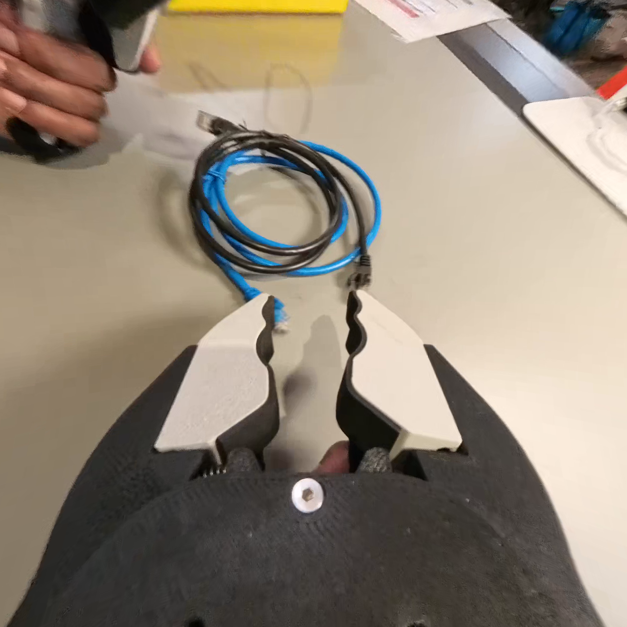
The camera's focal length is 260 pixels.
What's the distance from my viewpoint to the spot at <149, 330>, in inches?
It's roughly 6.7 inches from the lens.
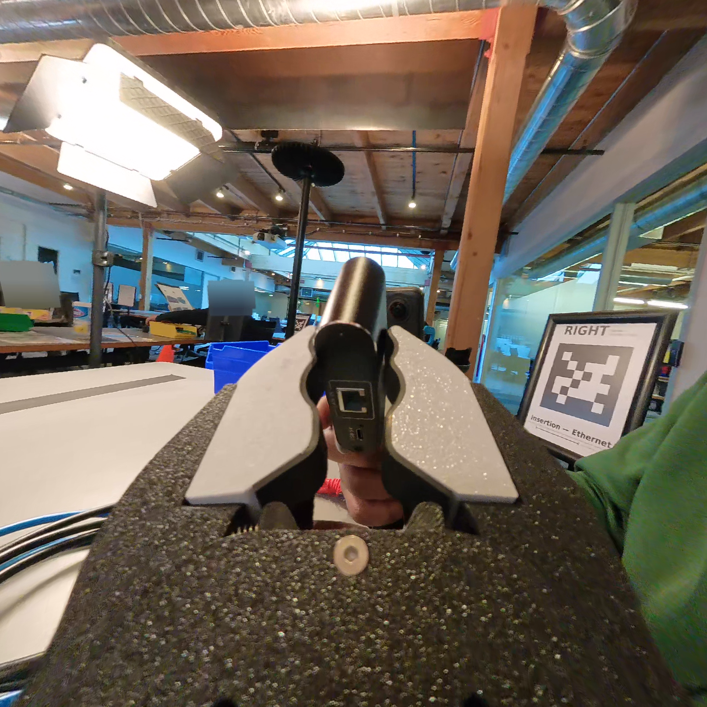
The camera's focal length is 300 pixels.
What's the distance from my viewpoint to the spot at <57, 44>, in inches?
It's roughly 90.1 inches from the lens.
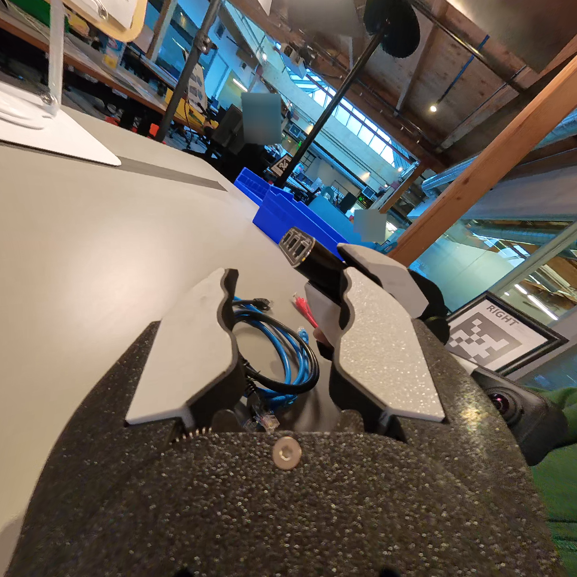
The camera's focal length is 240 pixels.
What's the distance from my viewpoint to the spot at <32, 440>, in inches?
It's roughly 4.6 inches from the lens.
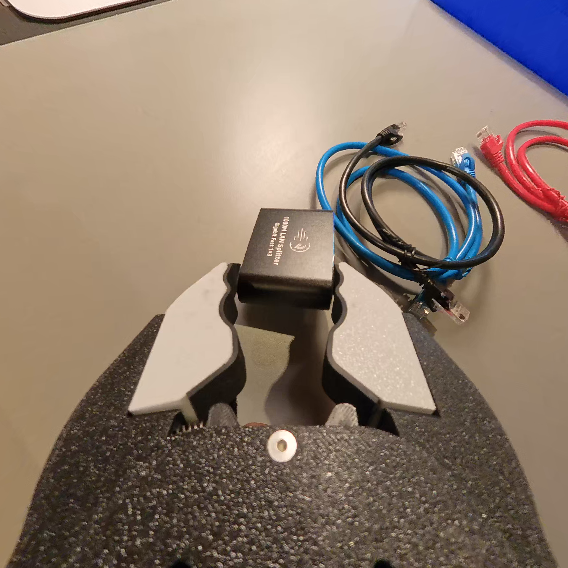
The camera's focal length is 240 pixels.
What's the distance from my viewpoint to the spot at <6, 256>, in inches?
It's roughly 5.8 inches from the lens.
